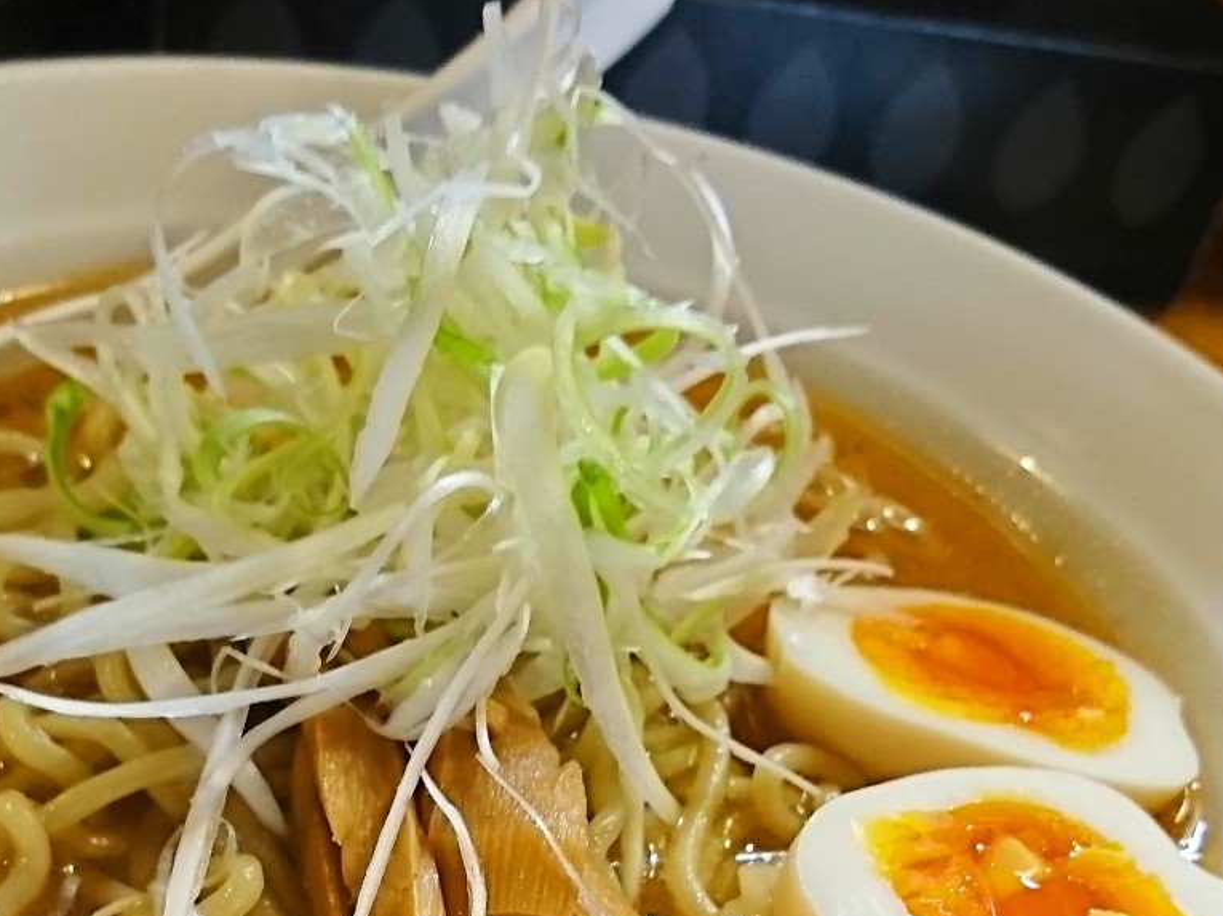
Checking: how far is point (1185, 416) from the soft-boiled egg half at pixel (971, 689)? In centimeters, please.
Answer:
It's about 5.4 cm.
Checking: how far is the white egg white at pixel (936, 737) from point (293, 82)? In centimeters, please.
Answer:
It's about 13.4 cm.
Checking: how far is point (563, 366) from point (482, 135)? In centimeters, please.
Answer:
It's about 3.4 cm.
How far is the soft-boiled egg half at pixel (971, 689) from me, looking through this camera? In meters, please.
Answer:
Estimated at 0.290 m.
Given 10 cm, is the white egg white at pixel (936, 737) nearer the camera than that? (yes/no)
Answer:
No.
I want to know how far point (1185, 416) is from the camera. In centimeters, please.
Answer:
The camera is 31.4 cm from point (1185, 416).
